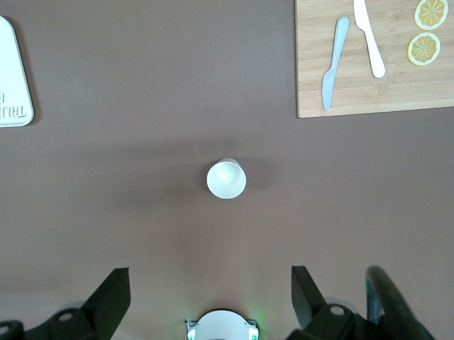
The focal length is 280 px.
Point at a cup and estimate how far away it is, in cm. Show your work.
Pixel: (227, 178)
Opposite edges: (210, 190), (242, 169)
Size in the image = √((242 - 210)² + (190 - 169)²) = 38 px
Real size ≈ 8.1 cm
Depth = focal length × real size / size in the image = 280 × 8.1 / 38 = 59.7 cm
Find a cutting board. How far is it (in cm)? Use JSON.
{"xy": [374, 77], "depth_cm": 54.6}
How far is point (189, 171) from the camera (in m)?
0.621
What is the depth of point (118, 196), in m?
0.642
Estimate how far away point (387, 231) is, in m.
0.641
